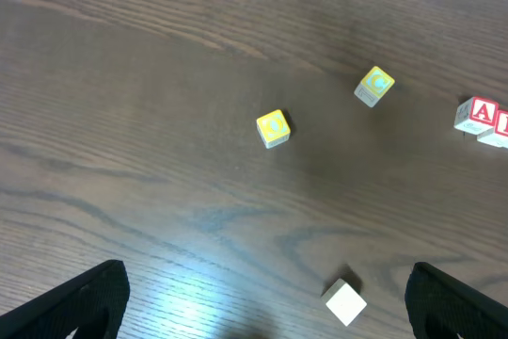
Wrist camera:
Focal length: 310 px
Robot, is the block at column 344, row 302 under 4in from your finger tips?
nope

